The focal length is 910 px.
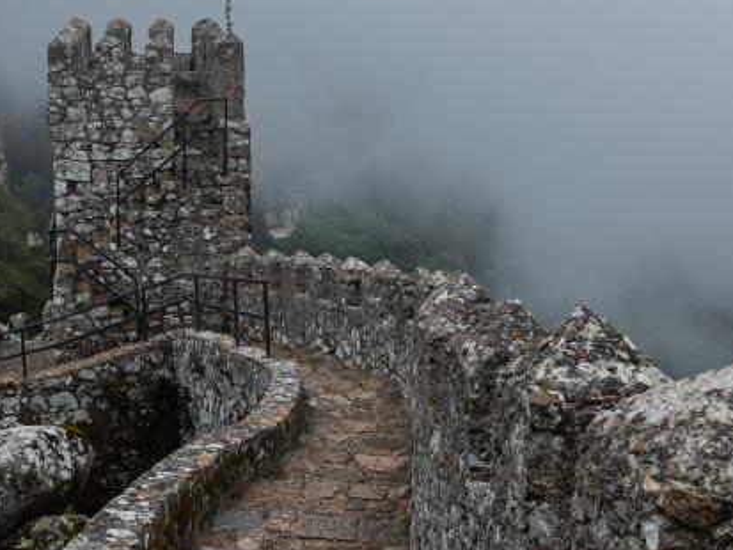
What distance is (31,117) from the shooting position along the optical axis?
62800 millimetres

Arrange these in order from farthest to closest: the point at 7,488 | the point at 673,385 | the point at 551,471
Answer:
the point at 7,488 → the point at 551,471 → the point at 673,385

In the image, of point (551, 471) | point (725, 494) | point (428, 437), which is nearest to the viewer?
point (725, 494)

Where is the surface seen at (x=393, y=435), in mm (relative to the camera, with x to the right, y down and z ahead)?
(159, 1247, 7597)

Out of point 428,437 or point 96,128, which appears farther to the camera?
point 96,128

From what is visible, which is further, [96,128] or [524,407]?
[96,128]

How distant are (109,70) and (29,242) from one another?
33.0 metres

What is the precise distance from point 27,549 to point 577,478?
5.06 metres

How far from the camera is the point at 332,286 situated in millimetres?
10662

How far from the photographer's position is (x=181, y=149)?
517 inches

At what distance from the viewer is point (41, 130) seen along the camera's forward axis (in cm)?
6065

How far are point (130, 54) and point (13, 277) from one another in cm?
2038

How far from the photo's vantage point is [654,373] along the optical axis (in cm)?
243

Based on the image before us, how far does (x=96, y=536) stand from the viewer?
4523 mm

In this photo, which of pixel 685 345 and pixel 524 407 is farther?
pixel 685 345

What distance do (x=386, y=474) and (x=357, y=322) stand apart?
142 inches

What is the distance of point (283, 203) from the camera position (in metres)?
55.8

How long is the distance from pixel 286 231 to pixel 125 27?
39.5 metres

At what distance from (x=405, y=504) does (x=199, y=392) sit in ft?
15.7

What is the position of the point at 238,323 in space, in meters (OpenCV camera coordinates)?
(-1.58, 0.58, 11.09)

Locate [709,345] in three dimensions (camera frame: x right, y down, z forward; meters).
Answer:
(14.62, 2.82, 44.32)

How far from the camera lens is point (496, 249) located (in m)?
62.3

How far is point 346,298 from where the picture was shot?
10413 mm
